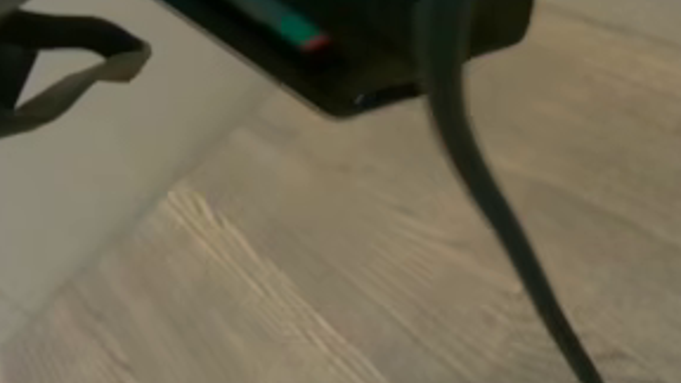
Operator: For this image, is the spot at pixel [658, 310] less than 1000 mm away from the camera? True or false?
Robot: True.
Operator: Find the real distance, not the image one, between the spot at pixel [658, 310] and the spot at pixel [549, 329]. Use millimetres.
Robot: distance from the spot at pixel [658, 310] to the spot at pixel [549, 329] is roughly 76 mm
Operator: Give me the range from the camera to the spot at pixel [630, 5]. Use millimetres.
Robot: The camera sees the spot at pixel [630, 5] at a depth of 660 mm.
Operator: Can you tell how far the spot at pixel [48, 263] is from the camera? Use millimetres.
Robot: The spot at pixel [48, 263] has a depth from the camera of 910 mm.
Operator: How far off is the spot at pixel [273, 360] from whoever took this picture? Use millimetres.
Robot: The depth at the spot at pixel [273, 360] is 658 mm.
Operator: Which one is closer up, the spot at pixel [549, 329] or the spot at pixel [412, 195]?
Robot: Of the two, the spot at pixel [549, 329] and the spot at pixel [412, 195], the one nearest the camera is the spot at pixel [549, 329].
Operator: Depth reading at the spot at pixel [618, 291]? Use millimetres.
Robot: From the lens, the spot at pixel [618, 291] is about 525 mm away.
